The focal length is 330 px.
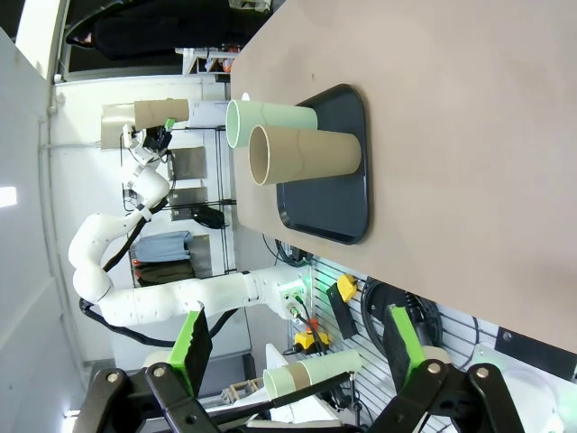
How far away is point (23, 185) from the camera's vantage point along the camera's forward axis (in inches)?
106.93

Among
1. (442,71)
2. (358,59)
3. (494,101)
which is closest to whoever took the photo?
(494,101)

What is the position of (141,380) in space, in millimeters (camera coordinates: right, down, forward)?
(-54, 56, 100)

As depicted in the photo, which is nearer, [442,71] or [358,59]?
[442,71]

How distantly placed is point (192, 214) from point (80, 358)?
9.532 ft

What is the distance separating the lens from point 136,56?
214.6cm

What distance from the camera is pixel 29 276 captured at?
2.77 metres

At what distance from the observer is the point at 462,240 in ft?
1.12

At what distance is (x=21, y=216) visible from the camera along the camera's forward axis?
2.65 metres

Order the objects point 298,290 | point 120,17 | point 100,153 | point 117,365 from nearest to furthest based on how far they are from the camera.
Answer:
point 298,290, point 120,17, point 100,153, point 117,365

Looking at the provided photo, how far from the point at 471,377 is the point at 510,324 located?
27.2cm

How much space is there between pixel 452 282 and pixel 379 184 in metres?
0.18

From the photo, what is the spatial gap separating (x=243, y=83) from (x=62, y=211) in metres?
3.95

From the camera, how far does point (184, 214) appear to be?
13.691 ft

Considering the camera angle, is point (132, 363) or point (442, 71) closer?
point (442, 71)

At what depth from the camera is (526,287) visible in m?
0.27

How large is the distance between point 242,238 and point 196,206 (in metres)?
0.75

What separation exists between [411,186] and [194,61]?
3.47 meters

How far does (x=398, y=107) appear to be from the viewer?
0.41 meters

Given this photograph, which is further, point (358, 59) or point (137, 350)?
point (137, 350)

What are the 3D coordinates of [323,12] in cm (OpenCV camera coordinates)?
(6.1, -40.6, 52.8)

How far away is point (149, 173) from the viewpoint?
3.379 feet

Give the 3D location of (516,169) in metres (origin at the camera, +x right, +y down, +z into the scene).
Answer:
(0.224, -0.056, 0.267)
